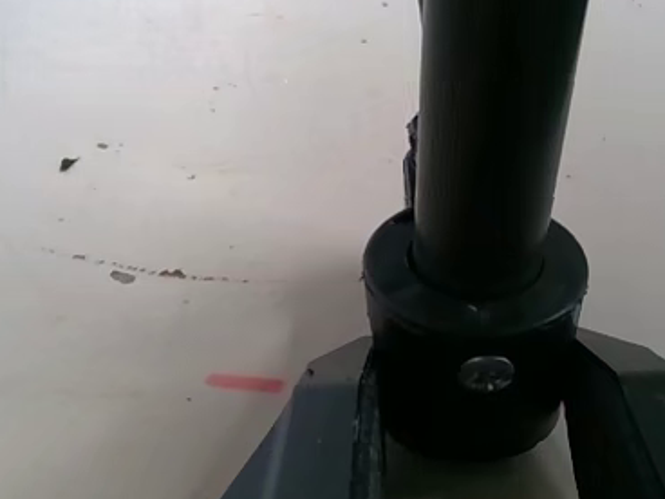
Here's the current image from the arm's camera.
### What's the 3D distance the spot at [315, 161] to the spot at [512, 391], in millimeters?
Somewhere around 80 mm.

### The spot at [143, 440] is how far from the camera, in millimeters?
Close to 104 mm.

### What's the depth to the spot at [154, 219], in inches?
Estimated at 5.4 in.

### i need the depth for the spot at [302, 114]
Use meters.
About 0.163 m.

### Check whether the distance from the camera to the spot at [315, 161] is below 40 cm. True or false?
true

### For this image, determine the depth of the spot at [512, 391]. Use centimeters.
8.2 cm or so.

